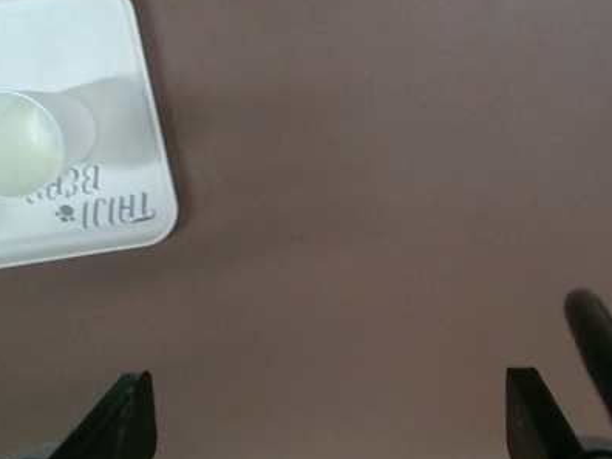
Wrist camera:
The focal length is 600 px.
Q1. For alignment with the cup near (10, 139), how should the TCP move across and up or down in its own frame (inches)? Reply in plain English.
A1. Aligning the claw with the cup near (10, 139) in the end effector's frame takes 10.5 in left and 1.6 in up.

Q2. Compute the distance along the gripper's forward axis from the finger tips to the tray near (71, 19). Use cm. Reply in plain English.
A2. The approach-axis offset between the TCP and the tray near (71, 19) is 32.4 cm.

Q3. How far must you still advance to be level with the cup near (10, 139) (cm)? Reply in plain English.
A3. Depth-wise, along the approach, the cup near (10, 139) lies in front of the fingers by 31.0 cm.

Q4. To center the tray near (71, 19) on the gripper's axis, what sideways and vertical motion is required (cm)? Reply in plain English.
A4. Aligning the claw with the tray near (71, 19) in the end effector's frame takes 21.9 cm left and 13.4 cm up.

